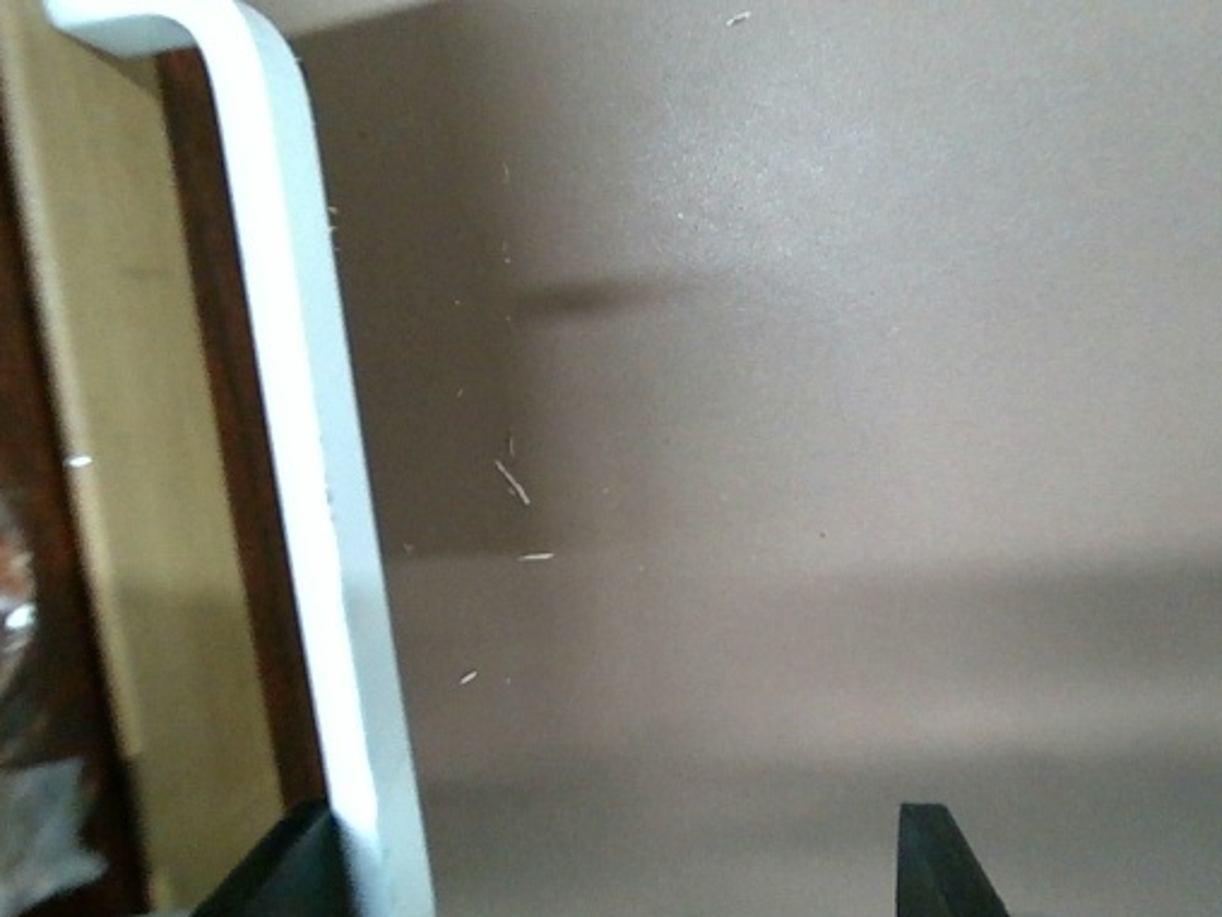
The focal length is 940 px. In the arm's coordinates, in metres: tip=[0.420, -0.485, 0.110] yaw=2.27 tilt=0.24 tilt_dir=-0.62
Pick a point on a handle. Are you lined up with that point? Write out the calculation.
Handle: at (131, 6)
Spot straight below the gripper: (742, 623)
Gap right in the image ≈ -0.070 m
Gap up in the image ≈ 0.137 m
Image right, in the arm's axes = (cos(yaw), sin(yaw)) = (cos(2.27), sin(2.27)) = (-0.644, 0.765)
Image up, in the arm's axes = (-sin(yaw), cos(yaw)) = (-0.765, -0.644)
Move = gap right × image right + gap up × image up = -0.070 × (-0.644, 0.765) + 0.137 × (-0.765, -0.644) = (-0.060, -0.142) m
Target = tip + move = (0.420, -0.485) + (-0.060, -0.142) = (0.360, -0.627) m
Length of the move = √((-0.060)² + (-0.142)²) = 0.154 m
Lined up (within 0.02 m)? 0.154 ≥ 0.02, so no
